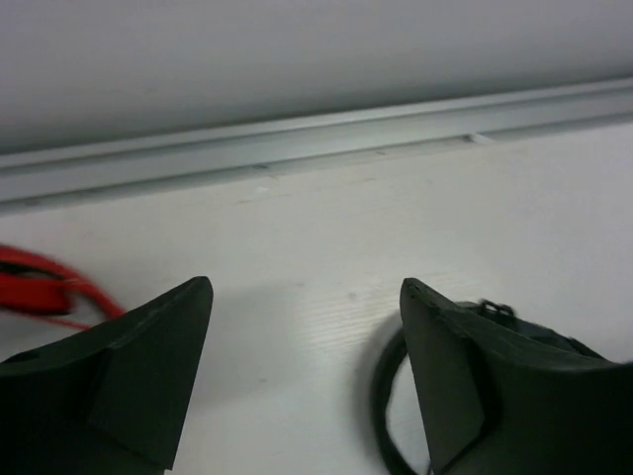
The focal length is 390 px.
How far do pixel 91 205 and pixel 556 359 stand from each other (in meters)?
0.334

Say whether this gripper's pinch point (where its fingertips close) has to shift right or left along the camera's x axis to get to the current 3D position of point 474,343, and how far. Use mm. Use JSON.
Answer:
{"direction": "right", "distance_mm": 39}

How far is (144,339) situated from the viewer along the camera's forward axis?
95 mm

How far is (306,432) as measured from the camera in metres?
0.299

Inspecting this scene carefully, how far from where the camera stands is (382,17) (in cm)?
28.5

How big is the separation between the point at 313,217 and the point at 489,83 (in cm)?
24.7

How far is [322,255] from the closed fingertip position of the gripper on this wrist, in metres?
0.178

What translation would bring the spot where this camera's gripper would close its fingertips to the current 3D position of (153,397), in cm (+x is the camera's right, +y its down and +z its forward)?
(-3.7, 2.4, -4.9)

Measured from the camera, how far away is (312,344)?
31.2cm

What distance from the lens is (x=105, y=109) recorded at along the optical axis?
0.321 meters

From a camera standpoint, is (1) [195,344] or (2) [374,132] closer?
(1) [195,344]

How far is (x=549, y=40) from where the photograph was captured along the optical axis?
1.167ft

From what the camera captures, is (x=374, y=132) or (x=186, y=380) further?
(x=374, y=132)

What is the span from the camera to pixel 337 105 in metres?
0.386

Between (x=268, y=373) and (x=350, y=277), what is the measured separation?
10.2 cm

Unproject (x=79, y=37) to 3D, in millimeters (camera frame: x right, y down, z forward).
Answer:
(-155, -133, 247)

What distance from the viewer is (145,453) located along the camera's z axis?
0.095 metres

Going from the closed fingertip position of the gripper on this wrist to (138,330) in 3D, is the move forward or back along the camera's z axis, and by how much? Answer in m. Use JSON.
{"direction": "back", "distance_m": 0.056}

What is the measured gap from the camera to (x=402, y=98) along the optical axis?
0.400 metres

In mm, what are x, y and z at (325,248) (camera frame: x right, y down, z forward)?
(6, 5, 329)

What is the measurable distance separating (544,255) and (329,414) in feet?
0.794

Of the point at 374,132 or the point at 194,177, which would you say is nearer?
the point at 194,177

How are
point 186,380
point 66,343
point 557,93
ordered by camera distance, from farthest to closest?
point 557,93 > point 186,380 > point 66,343

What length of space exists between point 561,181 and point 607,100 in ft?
0.447

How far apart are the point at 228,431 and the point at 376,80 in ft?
1.074

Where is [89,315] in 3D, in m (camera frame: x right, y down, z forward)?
(-0.159, 0.050, 0.266)

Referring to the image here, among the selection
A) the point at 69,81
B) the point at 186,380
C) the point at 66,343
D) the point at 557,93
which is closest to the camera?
the point at 66,343
